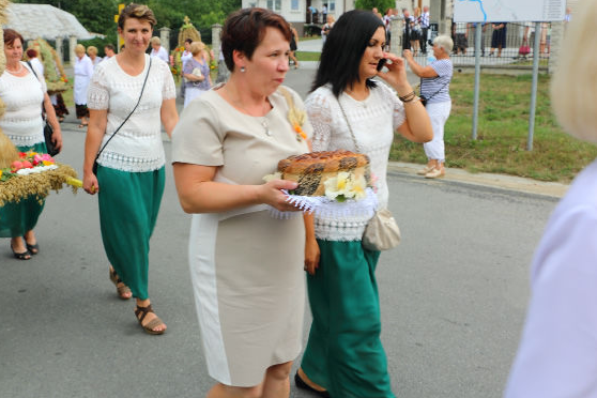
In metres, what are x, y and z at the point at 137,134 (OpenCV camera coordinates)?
(-1.12, -0.45, 4.40)

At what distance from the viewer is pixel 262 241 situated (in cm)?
257

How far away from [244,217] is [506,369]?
84.4 inches

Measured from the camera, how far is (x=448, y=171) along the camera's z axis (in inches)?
360

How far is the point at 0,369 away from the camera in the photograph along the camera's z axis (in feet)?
12.8

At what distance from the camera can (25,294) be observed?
5063mm

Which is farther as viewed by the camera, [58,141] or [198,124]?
[58,141]

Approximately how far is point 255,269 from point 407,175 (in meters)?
6.57

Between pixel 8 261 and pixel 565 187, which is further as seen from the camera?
pixel 565 187

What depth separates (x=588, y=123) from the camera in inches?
48.6

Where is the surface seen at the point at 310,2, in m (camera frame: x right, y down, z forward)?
(1.21, -19.44, 63.32)

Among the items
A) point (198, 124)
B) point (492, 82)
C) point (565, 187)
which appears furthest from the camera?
point (492, 82)

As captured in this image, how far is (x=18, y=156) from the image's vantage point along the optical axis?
5022 millimetres

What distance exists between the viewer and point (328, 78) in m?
3.19

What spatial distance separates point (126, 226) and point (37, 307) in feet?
3.55

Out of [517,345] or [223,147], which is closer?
[223,147]

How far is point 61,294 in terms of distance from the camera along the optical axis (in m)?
5.06

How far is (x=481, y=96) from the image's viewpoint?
48.8 feet

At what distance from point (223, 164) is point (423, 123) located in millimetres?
1273

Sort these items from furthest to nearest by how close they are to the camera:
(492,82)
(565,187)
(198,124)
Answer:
(492,82), (565,187), (198,124)

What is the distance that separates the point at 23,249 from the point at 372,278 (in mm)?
3990

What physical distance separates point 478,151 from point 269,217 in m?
7.83

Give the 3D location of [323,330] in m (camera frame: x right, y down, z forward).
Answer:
(0.12, 0.65, 3.22)
